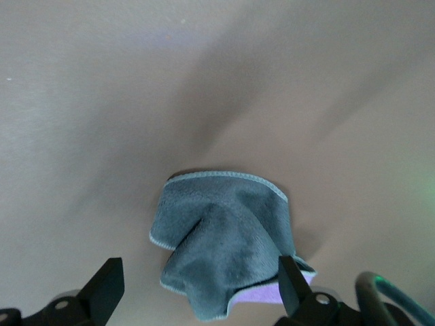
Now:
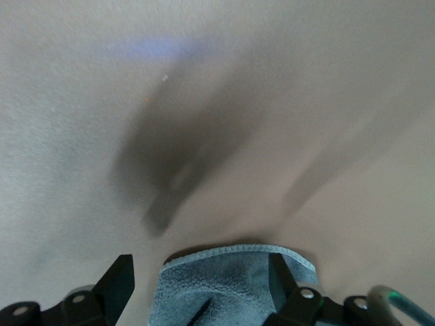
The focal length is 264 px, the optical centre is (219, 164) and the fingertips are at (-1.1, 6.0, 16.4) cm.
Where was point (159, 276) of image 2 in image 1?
[163, 189]
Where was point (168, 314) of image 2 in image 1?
[167, 223]
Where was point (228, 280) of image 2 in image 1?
[217, 192]
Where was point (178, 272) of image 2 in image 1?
[178, 185]
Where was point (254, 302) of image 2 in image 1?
[236, 212]
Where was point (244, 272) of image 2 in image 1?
[230, 187]
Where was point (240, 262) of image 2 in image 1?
[228, 182]
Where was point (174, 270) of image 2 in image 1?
[175, 183]
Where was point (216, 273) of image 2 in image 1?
[208, 186]
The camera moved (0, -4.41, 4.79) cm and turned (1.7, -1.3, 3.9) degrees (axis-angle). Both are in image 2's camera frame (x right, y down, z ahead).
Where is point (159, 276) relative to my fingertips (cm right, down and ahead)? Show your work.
Same point in image 1: (163, 189)
Lens distortion: small
Without the rotation = (163, 189) rotated by (-1.7, 1.3, -3.9) degrees = (171, 200)
Parallax in y = 200 - 276 = -76 px
Pixels from centre = 200 - 164 = 36 px
Depth = (focal length * move down - pixels from centre * move ahead) / parallax = (264 * (-4.41) - 36 * 4.79) / (-76) = (-1164.24 - 172.44) / (-76) = -1336.68 / (-76) = 17.6 cm
Right of the camera = (x - centre x) * depth / focal length = (159 - 219) * 17.6 / 264 = -4.0 cm
Down from the camera = (y - centre y) * depth / focal length = (276 - 164) * 17.6 / 264 = 7.5 cm
From the fingertips = (right, down, depth) - fingertips = (-4.0, 7.5, 17.6) - (-1.1, 6.0, 16.4) = (-2.9, 1.5, 1.2) cm
Would the fingertips close on that exact spot? maybe
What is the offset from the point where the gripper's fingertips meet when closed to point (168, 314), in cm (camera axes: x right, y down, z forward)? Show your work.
Same point in image 1: (167, 223)
Lens distortion: small
Without the rotation = (167, 223) rotated by (-1.7, 1.3, -3.9) degrees = (177, 234)
Parallax in y = 234 - 314 = -80 px
Pixels from centre = 234 - 164 = 70 px
Depth = (focal length * move down - pixels from centre * move ahead) / parallax = (264 * (-4.41) - 70 * 4.79) / (-80) = (-1164.24 - 335.3) / (-80) = -1499.54 / (-80) = 18.7 cm
Right of the camera ≈ -3.7 cm
Down from the camera ≈ 10.8 cm
From the fingertips = (right, down, depth) - fingertips = (-3.7, 10.8, 18.7) - (-1.1, 6.0, 16.4) = (-2.6, 4.8, 2.3) cm
Would the fingertips close on that exact spot? no
